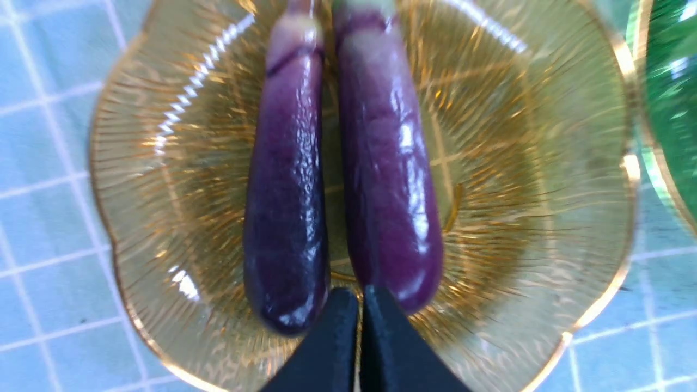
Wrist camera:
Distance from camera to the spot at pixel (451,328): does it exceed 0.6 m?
No
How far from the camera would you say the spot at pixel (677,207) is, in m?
0.231 m
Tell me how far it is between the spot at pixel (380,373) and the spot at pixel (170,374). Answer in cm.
23.0 cm
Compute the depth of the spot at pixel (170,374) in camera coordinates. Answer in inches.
11.0 in
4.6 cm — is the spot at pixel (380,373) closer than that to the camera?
No
